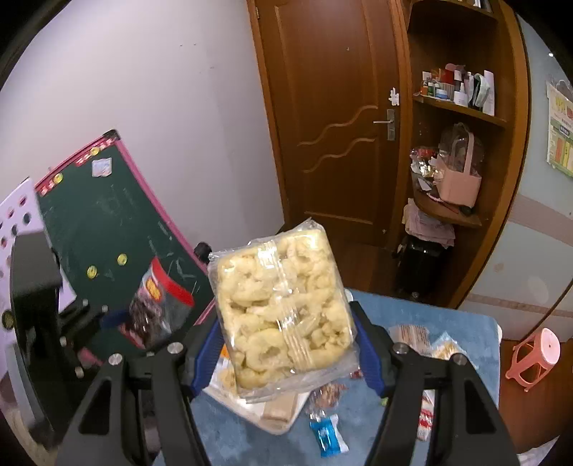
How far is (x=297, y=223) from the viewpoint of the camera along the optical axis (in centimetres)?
182.3

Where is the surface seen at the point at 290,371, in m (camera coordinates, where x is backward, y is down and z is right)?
(-0.084, 0.054, 0.002)

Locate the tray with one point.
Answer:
(278, 426)

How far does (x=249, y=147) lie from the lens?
1.215 meters

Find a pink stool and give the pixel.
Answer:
(533, 358)

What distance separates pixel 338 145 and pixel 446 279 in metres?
1.010

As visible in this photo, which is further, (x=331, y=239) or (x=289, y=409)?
(x=331, y=239)

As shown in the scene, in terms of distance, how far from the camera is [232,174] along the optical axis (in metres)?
1.146

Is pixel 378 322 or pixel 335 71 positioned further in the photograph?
pixel 335 71

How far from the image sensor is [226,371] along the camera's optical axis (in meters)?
0.373

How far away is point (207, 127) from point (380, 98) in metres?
0.938

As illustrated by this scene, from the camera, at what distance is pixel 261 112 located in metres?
1.212

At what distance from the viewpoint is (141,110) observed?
0.570m

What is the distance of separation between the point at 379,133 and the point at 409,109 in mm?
249

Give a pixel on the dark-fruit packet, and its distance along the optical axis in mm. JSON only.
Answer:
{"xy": [158, 304], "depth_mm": 162}

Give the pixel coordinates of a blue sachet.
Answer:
[327,435]

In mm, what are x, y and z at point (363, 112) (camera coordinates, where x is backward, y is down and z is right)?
(-1035, -775, 442)

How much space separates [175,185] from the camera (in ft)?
2.729

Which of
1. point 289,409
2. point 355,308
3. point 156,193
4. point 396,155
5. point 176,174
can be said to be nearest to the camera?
point 355,308

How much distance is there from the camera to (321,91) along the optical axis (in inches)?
41.39

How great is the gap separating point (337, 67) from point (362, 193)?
84.1 cm
